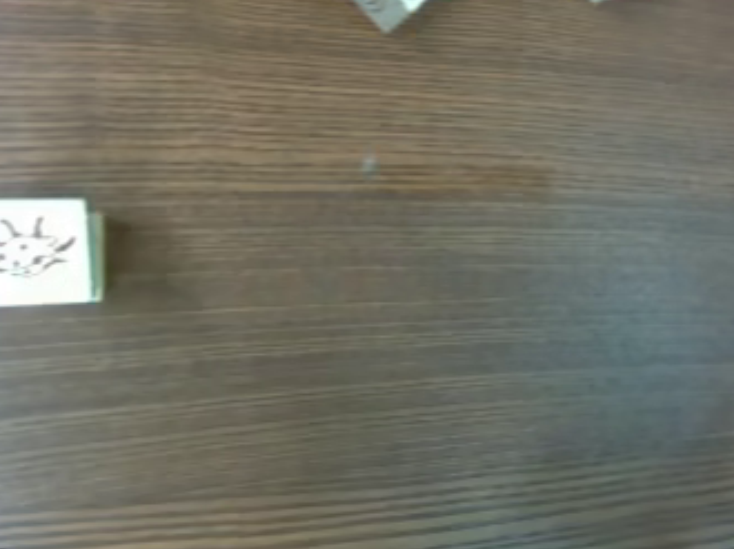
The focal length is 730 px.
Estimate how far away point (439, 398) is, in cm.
31.1
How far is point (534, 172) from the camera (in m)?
0.315
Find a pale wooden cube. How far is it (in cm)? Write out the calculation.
Pixel: (36, 234)
Edge pixels: (33, 201), (35, 306)
Apparent size = sqrt((35 - 33)^2 + (306 - 201)^2) = 105 px
Real size: about 2.9 cm
Depth = focal length * real size / apparent size = 730 * 2.9 / 105 = 20.2 cm
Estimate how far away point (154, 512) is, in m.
0.277
